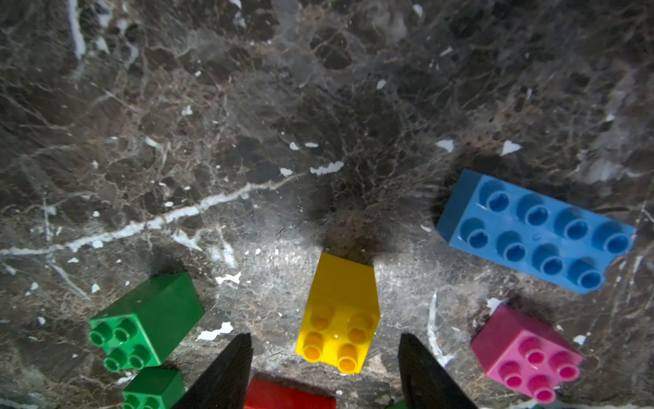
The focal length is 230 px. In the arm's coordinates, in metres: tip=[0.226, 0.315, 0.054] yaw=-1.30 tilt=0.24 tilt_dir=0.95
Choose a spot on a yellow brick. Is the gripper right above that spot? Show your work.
Yellow brick: at (339, 311)
Where the gripper would land: (327, 331)
Gap right in the picture ≈ 0.004 m
Gap up in the picture ≈ 0.008 m
Picture right, in the arm's axes = (cos(yaw), sin(yaw)) = (cos(-1.30), sin(-1.30)) = (0.267, -0.964)
Picture up, in the arm's axes = (-sin(yaw), cos(yaw)) = (0.964, 0.267)
Move = gap right × picture right + gap up × picture up = 0.004 × (0.267, -0.964) + 0.008 × (0.964, 0.267) = (0.009, -0.002) m
Goal = tip + move = (0.226, 0.315) + (0.009, -0.002) = (0.235, 0.313) m
Length of the move = √(0.009² + (-0.002)²) = 0.009 m
Lined up (within 0.02 m)? 0.009 < 0.02, so yes
